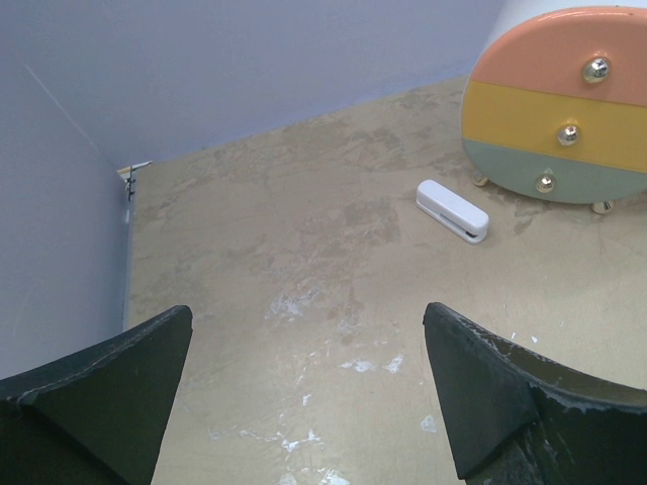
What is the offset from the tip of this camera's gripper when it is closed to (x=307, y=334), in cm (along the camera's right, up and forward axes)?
(-1.7, -8.4, 33.3)

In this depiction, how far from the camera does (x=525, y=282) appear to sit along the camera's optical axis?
474 millimetres

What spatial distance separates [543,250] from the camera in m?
0.492

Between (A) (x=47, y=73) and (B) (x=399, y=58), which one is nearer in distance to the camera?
(A) (x=47, y=73)

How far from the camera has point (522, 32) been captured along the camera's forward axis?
362mm

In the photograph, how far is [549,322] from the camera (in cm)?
44.3

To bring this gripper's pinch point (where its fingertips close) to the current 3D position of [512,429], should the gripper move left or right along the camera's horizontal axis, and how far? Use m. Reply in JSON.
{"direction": "right", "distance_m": 0.046}

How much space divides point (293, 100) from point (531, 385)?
26.84 inches

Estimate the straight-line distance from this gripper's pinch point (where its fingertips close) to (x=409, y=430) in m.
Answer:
0.322

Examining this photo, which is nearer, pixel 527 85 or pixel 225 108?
pixel 527 85

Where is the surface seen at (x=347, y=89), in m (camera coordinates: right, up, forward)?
(0.033, 0.276, 0.692)

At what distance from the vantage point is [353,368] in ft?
1.478

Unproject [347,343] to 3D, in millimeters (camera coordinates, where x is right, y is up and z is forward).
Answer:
(22, -115, 468)

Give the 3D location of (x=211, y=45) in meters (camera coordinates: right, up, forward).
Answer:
(-0.175, 0.300, 0.584)

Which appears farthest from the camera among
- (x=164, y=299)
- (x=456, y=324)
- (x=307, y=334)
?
(x=164, y=299)

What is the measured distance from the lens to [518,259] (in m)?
0.491

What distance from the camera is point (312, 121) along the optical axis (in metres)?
0.692

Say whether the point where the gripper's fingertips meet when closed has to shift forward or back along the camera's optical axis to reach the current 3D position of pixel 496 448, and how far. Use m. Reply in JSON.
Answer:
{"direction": "back", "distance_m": 0.061}

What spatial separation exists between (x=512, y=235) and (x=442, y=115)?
0.252 meters

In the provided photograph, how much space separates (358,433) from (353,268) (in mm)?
201

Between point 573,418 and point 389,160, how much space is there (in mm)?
580

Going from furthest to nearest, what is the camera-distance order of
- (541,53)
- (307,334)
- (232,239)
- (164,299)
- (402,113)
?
(402,113)
(232,239)
(164,299)
(307,334)
(541,53)

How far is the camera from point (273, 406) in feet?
1.451

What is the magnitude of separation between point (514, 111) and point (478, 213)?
12.5cm

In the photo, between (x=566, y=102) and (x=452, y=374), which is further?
(x=566, y=102)

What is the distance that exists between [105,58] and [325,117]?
345mm

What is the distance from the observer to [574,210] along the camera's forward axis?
1.689 feet
